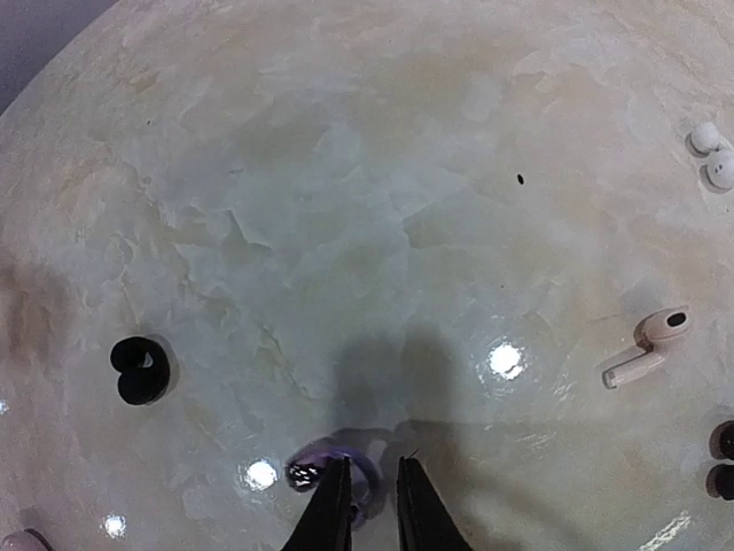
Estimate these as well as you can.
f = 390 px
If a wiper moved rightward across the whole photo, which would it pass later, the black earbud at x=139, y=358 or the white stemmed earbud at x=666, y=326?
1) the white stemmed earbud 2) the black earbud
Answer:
1) the white stemmed earbud
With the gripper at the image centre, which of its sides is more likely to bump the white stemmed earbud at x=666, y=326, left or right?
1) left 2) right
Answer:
2) right
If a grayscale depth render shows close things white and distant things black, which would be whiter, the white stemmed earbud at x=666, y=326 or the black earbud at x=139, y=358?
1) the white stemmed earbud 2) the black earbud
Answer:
1) the white stemmed earbud
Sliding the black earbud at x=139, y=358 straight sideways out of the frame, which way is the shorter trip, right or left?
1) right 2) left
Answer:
2) left
